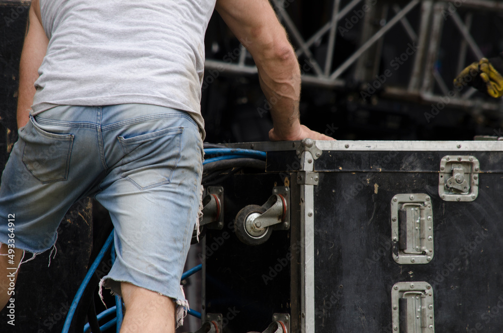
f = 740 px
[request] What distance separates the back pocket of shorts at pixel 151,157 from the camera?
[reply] ~1.720 metres
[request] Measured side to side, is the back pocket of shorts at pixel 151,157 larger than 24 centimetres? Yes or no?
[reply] no
